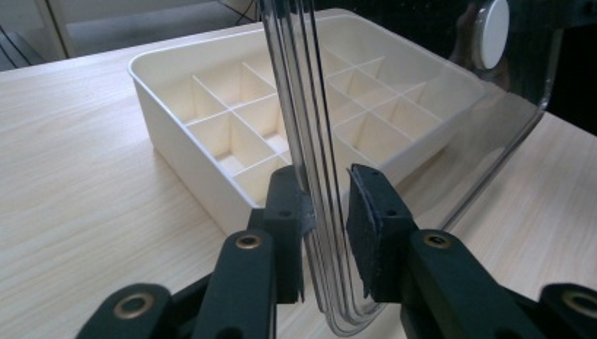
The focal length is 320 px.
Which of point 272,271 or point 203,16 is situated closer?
point 272,271

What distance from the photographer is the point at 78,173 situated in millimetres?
257

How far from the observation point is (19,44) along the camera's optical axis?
1.30m

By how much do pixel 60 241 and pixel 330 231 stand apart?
214 mm

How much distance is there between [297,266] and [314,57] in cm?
5.2

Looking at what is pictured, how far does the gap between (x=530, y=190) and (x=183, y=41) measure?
1.546ft

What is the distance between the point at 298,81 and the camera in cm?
7.6

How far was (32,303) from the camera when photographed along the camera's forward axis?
0.19 meters

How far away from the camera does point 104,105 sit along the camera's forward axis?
31.8 centimetres

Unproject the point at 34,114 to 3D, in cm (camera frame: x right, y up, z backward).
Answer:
(-24.8, 5.1, -29.3)

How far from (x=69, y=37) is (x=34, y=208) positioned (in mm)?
1361

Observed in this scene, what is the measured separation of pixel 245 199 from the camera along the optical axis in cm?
17.3

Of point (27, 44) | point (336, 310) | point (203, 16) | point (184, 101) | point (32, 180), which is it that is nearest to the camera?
point (336, 310)

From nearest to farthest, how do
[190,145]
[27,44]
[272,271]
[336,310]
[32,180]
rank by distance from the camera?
1. [272,271]
2. [336,310]
3. [190,145]
4. [32,180]
5. [27,44]

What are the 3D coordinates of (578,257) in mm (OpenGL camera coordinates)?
(261, -82, -295)

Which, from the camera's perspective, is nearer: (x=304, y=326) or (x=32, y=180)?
(x=304, y=326)

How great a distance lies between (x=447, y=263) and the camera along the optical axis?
0.07 metres

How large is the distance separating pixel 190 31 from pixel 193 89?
1661mm

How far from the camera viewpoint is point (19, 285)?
19.3 centimetres

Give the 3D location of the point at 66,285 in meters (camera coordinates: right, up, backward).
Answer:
(-0.148, -0.074, -0.198)

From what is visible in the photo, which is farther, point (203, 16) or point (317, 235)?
point (203, 16)

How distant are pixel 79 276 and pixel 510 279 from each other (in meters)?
0.33

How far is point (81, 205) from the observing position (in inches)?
9.37
